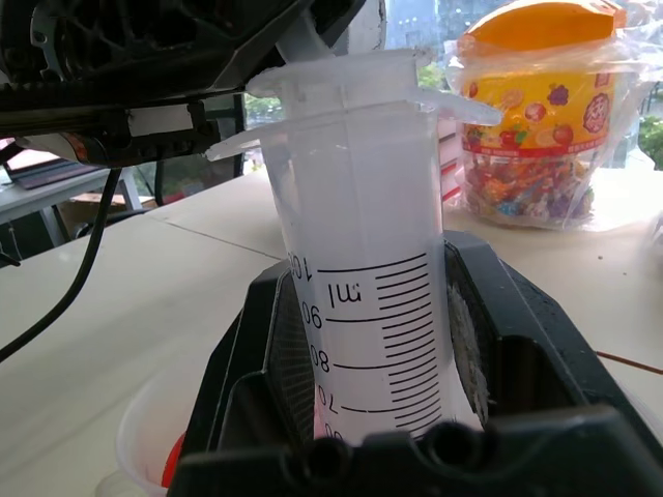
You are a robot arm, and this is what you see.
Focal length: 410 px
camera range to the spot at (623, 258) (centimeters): 34.2
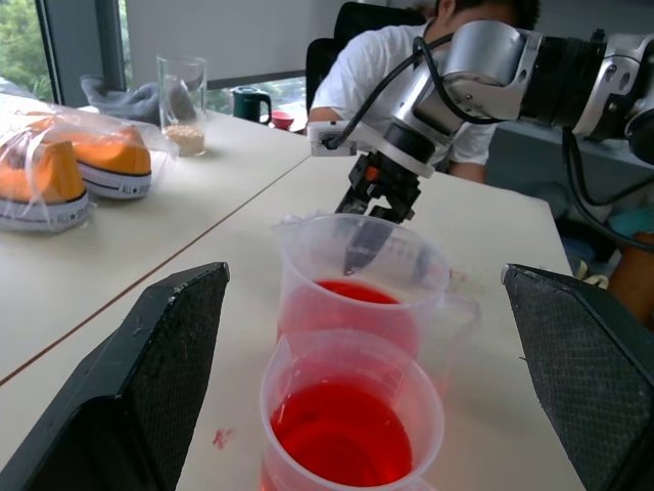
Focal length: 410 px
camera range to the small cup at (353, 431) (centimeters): 20.1
